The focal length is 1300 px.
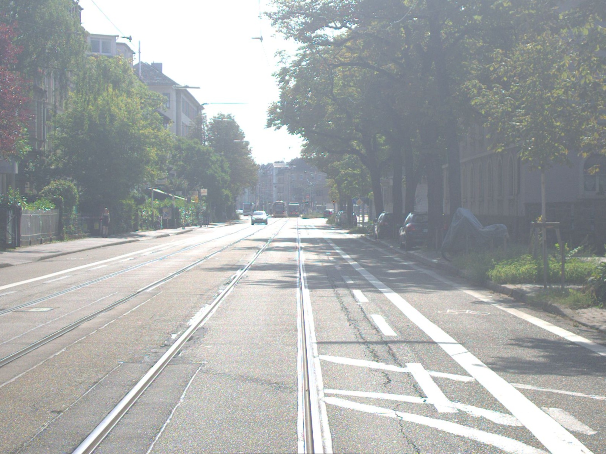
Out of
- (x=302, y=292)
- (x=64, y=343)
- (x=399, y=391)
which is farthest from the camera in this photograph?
(x=302, y=292)

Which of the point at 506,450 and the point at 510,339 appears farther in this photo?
the point at 510,339

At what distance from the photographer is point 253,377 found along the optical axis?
11.9 metres

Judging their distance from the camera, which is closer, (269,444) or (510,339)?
(269,444)

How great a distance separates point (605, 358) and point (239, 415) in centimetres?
572

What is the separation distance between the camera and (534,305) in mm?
22109

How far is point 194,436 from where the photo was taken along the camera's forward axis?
8.84 meters

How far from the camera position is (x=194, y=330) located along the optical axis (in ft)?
54.9

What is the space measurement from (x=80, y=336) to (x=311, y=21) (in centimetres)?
2936

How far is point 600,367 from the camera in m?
13.2

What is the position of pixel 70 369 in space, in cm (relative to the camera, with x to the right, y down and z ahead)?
(-223, 136, 1245)

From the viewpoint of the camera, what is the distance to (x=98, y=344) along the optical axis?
48.6ft

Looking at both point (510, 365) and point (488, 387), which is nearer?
point (488, 387)

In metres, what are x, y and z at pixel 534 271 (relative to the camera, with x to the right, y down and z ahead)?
(4.61, 0.89, 25.89)

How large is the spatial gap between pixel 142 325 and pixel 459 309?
19.2 ft

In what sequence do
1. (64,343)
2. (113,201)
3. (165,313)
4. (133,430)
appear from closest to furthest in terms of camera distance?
(133,430) < (64,343) < (165,313) < (113,201)

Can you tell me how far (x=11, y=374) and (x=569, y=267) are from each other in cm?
1589

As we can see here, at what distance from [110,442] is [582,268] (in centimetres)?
1838

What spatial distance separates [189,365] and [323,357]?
4.83ft

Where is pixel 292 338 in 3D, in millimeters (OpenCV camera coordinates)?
(-131, 1338, 15707)

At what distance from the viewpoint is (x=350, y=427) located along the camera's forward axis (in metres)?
9.32

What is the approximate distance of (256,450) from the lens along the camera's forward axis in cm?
831

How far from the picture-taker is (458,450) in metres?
8.31
